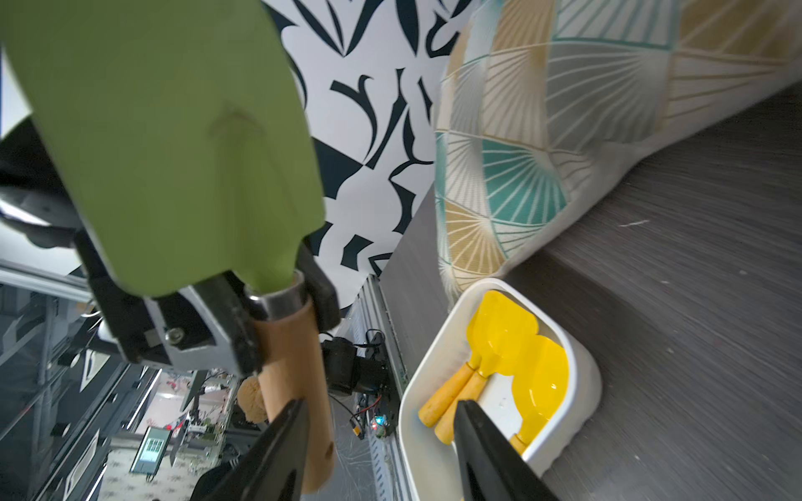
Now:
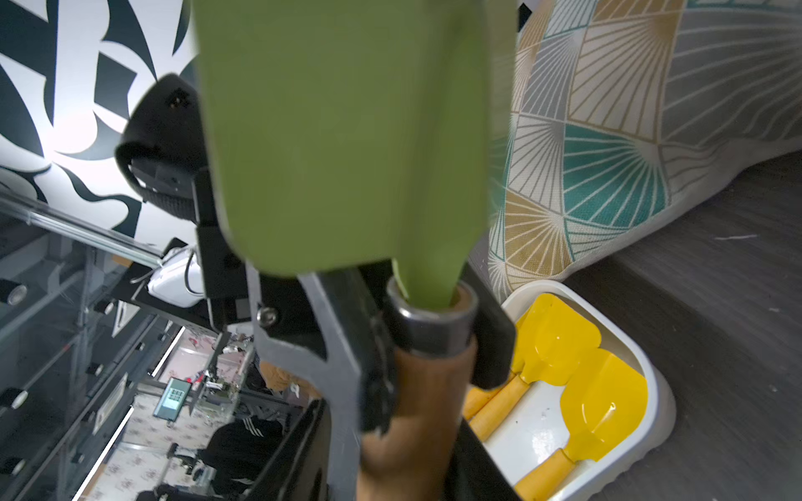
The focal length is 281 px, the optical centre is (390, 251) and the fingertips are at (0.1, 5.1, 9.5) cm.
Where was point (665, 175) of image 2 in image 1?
[559, 176]
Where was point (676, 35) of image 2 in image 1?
[547, 63]
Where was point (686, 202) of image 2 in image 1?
[584, 197]
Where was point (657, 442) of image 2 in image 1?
[587, 412]
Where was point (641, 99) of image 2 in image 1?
[530, 115]
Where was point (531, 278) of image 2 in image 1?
[475, 278]
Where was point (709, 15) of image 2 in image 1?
[567, 47]
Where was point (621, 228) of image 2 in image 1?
[537, 225]
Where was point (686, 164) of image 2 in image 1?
[574, 166]
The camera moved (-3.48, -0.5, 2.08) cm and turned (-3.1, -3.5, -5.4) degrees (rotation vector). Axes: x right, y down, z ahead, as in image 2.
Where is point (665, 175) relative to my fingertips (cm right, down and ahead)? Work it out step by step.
In image 1: (559, 176)
Lens distortion: small
Corrected for the turn = (559, 176) rotated by (3.1, 3.5, 5.4) degrees = (594, 174)
Disparity in x = 594 - 665 = -71 px
Pixels from centre = 594 - 390 = 204 px
Depth = (focal length · move right - pixels from centre · move ahead) / disparity = (281 · (-3.48) - 204 · 2.08) / (-71) = (-977.88 - 424.32) / (-71) = -1402.2 / (-71) = 19.7 cm
Right of the camera ≈ 19.4 cm
Down from the camera ≈ -5.0 cm
Offset = (right, down, depth) - fingertips = (19.4, -5.0, 19.7) - (0.1, 5.1, 9.5) = (19.3, -10.1, 10.2) cm
Is that point where the fingertips would close? no
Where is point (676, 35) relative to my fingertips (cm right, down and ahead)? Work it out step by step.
In image 1: (547, 63)
Lens distortion: small
Corrected for the turn = (547, 63) rotated by (3.1, 3.5, 5.4) degrees = (596, 50)
Disparity in x = 596 - 676 = -80 px
Pixels from centre = 596 - 390 = 206 px
Depth = (focal length · move right - pixels from centre · move ahead) / disparity = (281 · (-3.48) - 206 · 2.08) / (-80) = (-977.88 - 428.48) / (-80) = -1406.36 / (-80) = 17.6 cm
Right of the camera ≈ 18.0 cm
Down from the camera ≈ -12.7 cm
Offset = (right, down, depth) - fingertips = (18.0, -12.7, 17.6) - (0.1, 5.1, 9.5) = (17.9, -17.8, 8.1) cm
Is that point where the fingertips would close? no
